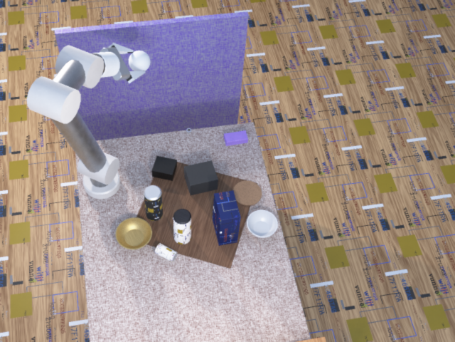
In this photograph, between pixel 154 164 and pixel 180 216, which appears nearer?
pixel 180 216

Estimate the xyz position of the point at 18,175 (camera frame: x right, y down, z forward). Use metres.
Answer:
(-1.007, 0.022, 3.190)

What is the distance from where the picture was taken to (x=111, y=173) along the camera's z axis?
2053 millimetres

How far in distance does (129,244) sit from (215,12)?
2206mm

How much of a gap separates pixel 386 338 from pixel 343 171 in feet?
2.823

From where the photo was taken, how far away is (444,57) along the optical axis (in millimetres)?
3780

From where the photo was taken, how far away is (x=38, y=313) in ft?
9.220

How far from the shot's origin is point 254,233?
2.067 metres

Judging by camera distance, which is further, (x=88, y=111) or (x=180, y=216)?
(x=88, y=111)

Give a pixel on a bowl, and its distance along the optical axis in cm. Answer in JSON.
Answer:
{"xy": [261, 224], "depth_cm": 209.4}

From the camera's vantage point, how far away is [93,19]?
3.807 metres

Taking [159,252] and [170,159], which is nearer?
[159,252]

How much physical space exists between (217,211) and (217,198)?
39 mm

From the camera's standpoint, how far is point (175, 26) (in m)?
2.208

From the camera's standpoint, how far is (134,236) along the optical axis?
204.3 centimetres

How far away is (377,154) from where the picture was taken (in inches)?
132.59

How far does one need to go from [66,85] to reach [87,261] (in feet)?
1.979

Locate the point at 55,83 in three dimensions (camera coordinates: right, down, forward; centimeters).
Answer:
(-42.1, -21.5, 161.9)
